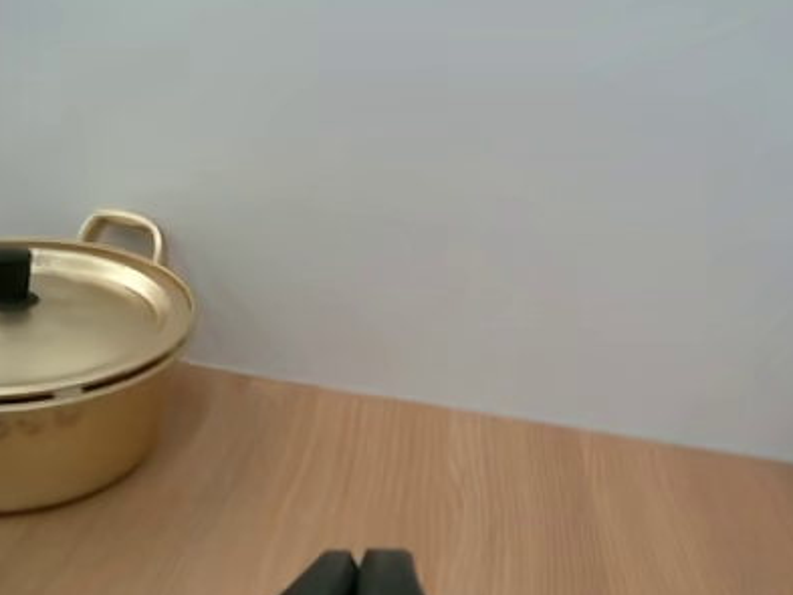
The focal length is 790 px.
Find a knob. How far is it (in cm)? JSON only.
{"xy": [7, 263], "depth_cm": 34.7}
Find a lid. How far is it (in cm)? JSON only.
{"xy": [19, 317], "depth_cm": 34.9}
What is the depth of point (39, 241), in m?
0.42
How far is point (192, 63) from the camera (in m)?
0.41
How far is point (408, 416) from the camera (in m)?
0.48
